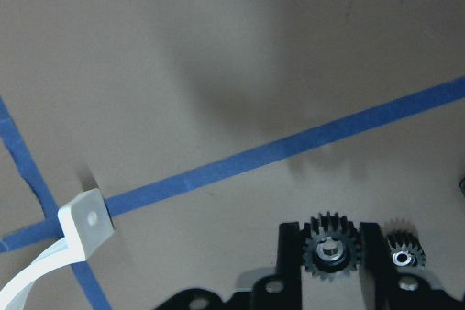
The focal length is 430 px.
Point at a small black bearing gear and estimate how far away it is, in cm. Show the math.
Location: (331, 255)
Edges: (331, 215), (331, 279)
Apparent size = 279 - 215 = 64 px
True size ≈ 2.2 cm
Depth = focal length × true size / apparent size = 430 × 2.2 / 64 = 14.8 cm
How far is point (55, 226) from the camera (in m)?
0.22
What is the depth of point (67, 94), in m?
0.20
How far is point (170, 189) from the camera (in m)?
0.21
